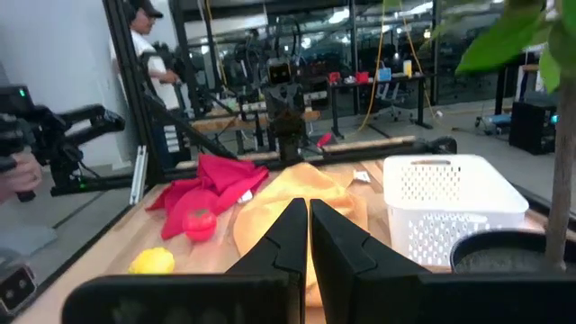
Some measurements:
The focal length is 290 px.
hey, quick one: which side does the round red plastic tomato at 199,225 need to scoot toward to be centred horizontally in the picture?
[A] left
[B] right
[B]
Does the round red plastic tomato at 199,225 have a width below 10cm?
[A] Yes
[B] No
[A]
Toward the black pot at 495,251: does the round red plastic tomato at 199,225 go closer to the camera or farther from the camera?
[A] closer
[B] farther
[A]
